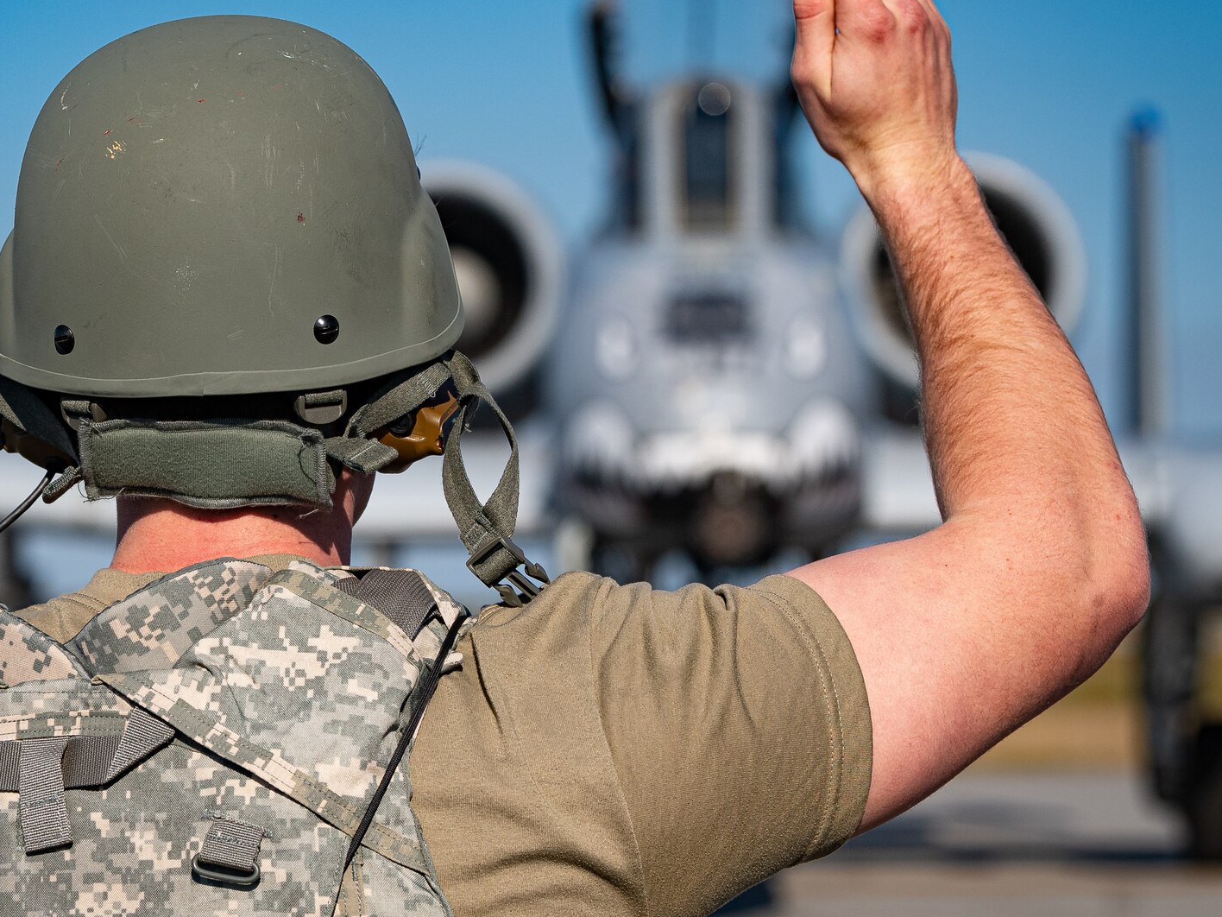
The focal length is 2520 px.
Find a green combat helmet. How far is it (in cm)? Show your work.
Pixel: (236, 286)
Edge pixels: (65, 79), (510, 602)
Span in the image = √((510 - 65)² + (602 - 79)²) = 687 px
True span ≈ 36.9 cm
Depth = focal length · true span / span in the image = 2520 · 36.9 / 687 = 135.4 cm
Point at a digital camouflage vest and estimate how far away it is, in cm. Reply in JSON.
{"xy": [110, 768], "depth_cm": 125.5}
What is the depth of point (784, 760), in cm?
126.5
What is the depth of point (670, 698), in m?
1.261
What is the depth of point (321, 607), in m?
1.306
